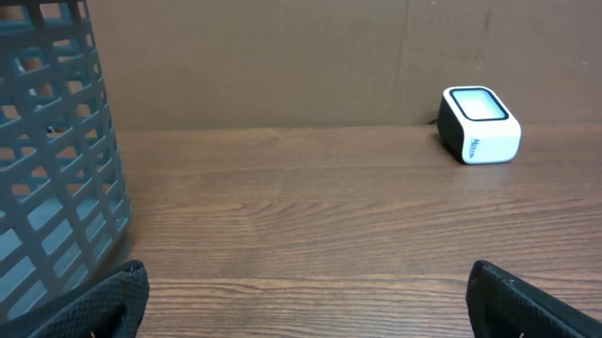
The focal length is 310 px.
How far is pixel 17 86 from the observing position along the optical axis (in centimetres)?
18.4

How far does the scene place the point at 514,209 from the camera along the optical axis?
0.379m

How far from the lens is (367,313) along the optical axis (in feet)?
0.873

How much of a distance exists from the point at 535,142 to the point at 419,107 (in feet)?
0.680

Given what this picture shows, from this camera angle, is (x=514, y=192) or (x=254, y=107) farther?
(x=254, y=107)

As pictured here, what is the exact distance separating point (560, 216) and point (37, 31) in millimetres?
534

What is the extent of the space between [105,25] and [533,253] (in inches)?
28.34

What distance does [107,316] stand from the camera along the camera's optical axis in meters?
0.078

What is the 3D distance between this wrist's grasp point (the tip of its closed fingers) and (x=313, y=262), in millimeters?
230

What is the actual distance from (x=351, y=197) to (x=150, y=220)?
26.0 cm

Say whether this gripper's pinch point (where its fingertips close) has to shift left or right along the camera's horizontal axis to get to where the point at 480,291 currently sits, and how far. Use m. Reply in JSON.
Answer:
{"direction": "right", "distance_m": 0.049}

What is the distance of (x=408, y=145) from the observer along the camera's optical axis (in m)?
0.534

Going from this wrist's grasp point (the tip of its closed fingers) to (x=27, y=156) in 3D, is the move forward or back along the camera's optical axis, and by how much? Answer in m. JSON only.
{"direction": "forward", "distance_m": 0.099}

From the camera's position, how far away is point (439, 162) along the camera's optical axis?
19.03 inches

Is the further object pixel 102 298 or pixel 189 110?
pixel 189 110

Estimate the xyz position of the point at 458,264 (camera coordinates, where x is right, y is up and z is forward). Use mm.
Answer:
(160, -96, 309)

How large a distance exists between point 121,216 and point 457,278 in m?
0.337

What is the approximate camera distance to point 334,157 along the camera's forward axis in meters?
0.509

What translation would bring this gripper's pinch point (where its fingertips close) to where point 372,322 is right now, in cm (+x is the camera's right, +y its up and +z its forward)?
(6.1, -9.6, 16.3)

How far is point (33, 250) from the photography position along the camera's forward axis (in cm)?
19.8

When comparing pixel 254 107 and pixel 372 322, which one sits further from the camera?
pixel 254 107

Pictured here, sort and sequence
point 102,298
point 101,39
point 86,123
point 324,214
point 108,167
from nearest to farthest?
point 102,298 → point 86,123 → point 108,167 → point 324,214 → point 101,39

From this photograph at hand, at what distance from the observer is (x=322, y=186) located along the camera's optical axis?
436 millimetres

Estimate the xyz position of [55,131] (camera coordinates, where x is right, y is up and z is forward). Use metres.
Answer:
(-0.177, 0.027, 0.217)

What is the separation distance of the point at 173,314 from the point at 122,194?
12.8 centimetres

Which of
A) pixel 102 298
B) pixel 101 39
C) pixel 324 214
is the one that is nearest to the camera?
pixel 102 298

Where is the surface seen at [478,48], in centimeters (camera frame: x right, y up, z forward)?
(31.7, 21.9, 54.4)
